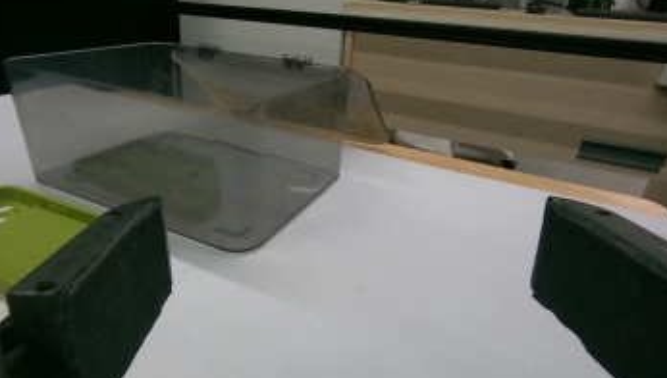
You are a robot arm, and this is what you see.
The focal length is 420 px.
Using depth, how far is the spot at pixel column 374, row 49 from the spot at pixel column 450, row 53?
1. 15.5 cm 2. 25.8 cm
2
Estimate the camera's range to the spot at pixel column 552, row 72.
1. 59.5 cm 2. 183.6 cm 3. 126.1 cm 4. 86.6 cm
3
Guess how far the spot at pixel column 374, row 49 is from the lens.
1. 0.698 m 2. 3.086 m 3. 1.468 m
3
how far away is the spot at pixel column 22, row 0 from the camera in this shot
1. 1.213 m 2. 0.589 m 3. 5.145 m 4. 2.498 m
1
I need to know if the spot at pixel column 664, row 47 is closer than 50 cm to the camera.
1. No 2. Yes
1
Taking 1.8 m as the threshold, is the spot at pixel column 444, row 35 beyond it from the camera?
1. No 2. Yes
1
